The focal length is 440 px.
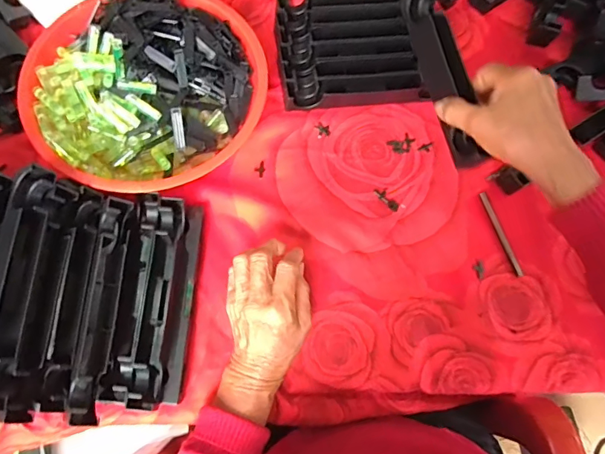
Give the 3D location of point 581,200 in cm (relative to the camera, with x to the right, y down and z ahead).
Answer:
(21.3, -2.0, 37.8)

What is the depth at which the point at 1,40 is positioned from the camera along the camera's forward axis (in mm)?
476

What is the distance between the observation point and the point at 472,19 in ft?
2.03

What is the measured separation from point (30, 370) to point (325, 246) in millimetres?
299

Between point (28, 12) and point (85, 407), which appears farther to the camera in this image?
point (28, 12)

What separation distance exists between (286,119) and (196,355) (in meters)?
0.28

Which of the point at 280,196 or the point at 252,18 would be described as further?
the point at 252,18

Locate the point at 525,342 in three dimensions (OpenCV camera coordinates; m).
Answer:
(0.222, 0.118, 0.486)

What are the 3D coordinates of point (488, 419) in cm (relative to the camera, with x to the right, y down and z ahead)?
(21.1, 22.4, 54.7)

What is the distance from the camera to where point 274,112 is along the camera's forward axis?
1.737 ft

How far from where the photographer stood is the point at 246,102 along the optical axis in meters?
0.46

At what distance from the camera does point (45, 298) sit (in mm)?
367

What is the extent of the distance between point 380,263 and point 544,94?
0.21 metres

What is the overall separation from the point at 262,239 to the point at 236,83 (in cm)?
16.8

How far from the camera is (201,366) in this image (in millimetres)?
426

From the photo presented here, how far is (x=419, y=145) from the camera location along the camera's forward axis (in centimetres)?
54.5

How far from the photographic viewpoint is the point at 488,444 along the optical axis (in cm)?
53.9

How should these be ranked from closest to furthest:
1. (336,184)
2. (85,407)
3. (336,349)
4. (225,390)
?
(85,407) < (225,390) < (336,349) < (336,184)

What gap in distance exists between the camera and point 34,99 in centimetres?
42.6

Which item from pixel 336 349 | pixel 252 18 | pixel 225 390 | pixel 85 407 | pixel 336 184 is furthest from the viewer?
pixel 252 18

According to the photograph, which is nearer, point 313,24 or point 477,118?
point 477,118

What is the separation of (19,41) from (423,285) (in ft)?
1.77

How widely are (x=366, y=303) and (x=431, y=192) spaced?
0.15 metres
